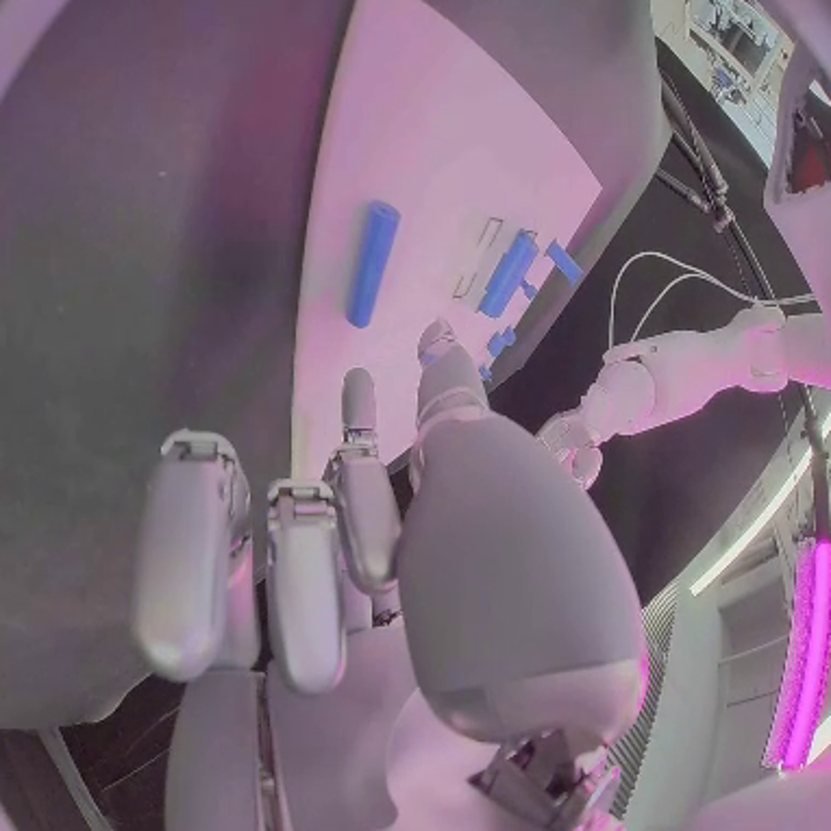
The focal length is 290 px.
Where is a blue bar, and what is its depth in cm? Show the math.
Location: (370, 259)
Edges: (355, 324), (385, 204)
Size in the image = √((385 - 355)² + (324 - 204)²) = 124 px
Real size ≈ 4.8 cm
Distance = focal length × real size / size in the image = 290 × 4.8 / 124 = 11.2 cm
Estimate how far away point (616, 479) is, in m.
0.975
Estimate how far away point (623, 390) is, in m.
0.368
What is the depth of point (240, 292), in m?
0.097
